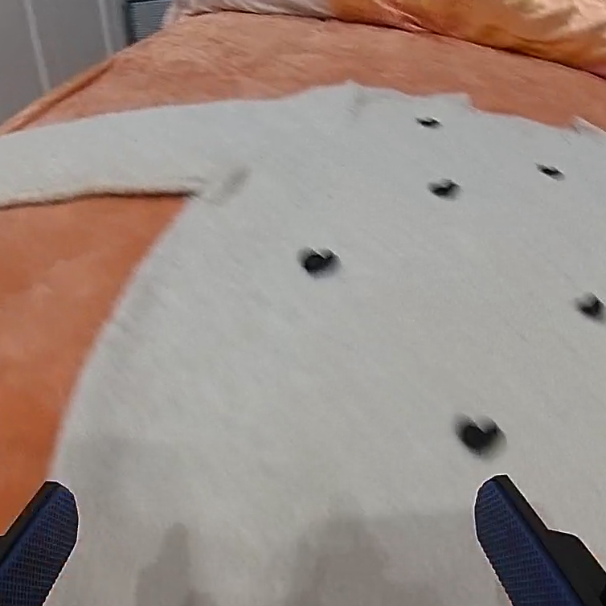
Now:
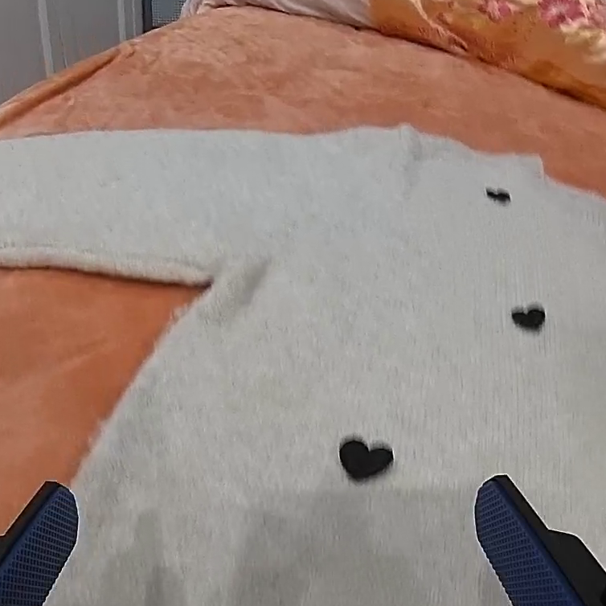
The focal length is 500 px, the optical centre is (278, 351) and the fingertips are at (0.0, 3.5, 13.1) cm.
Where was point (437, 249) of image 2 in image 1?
[374, 156]
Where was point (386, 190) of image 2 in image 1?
[334, 125]
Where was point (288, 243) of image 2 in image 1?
[261, 160]
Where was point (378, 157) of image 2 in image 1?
[328, 105]
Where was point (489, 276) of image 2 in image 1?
[415, 169]
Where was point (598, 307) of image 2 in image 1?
[508, 183]
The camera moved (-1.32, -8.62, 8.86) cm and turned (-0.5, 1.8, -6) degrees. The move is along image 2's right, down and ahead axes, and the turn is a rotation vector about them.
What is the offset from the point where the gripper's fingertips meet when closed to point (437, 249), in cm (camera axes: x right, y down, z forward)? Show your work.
Same point in image 1: (374, 156)
Lens distortion: too large to triangulate
Depth by eye ≈ 26.7 cm
Right of the camera ≈ 8.9 cm
Down from the camera ≈ -5.7 cm
Offset = (right, down, depth) - fingertips = (8.9, -5.7, 26.7) - (0.0, 3.5, 13.1) = (8.9, -9.2, 13.6) cm
Is that point where the fingertips would close? no
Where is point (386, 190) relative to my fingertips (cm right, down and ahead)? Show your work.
Same point in image 1: (334, 125)
Lens distortion: too large to triangulate
Depth by eye ≈ 30.3 cm
Right of the camera ≈ 6.9 cm
Down from the camera ≈ -10.3 cm
Offset = (right, down, depth) - fingertips = (6.9, -10.3, 30.3) - (0.0, 3.5, 13.1) = (6.9, -13.8, 17.2) cm
Is that point where the fingertips would close? no
